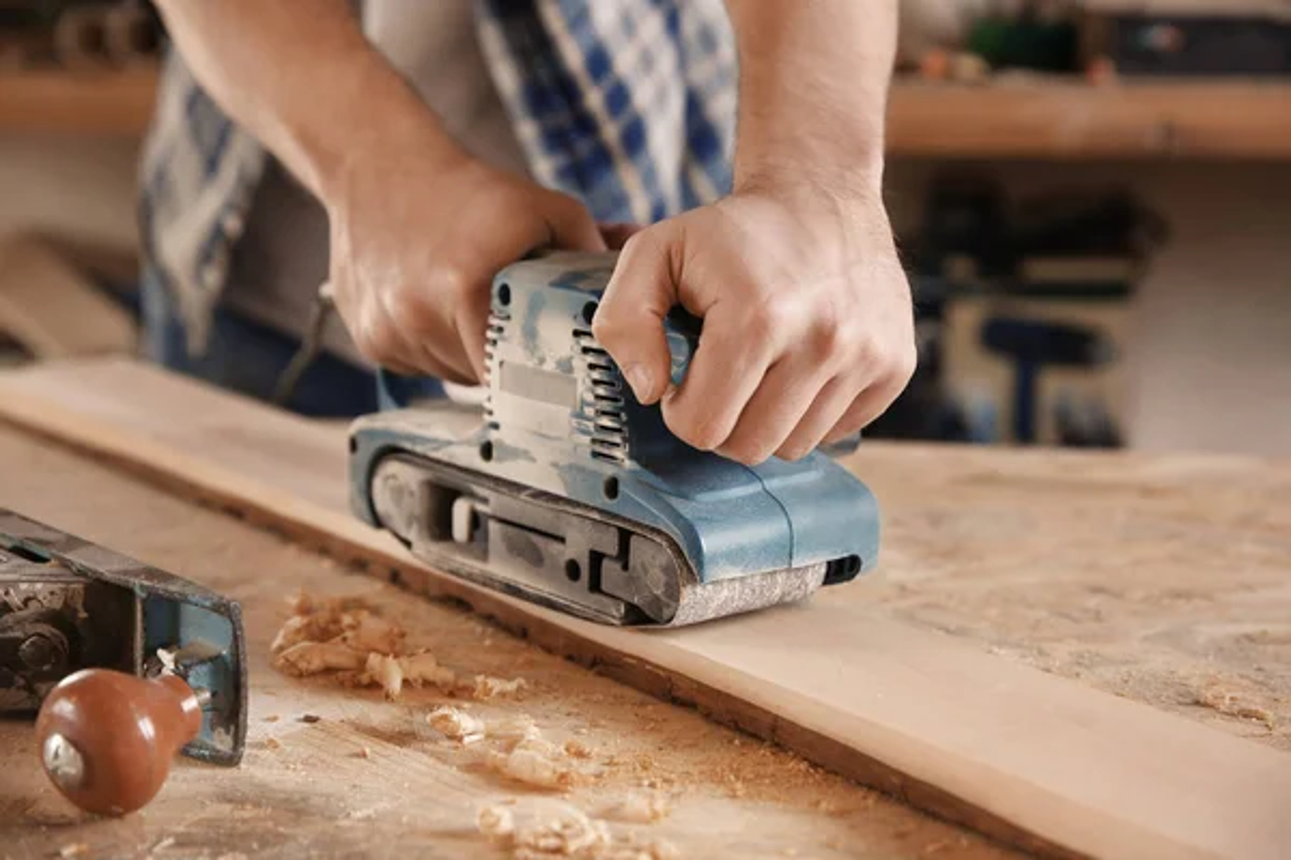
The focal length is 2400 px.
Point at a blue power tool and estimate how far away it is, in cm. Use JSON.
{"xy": [601, 480], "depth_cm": 93.0}
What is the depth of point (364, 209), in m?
1.050
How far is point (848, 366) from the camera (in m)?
0.903
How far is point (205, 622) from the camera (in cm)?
81.7
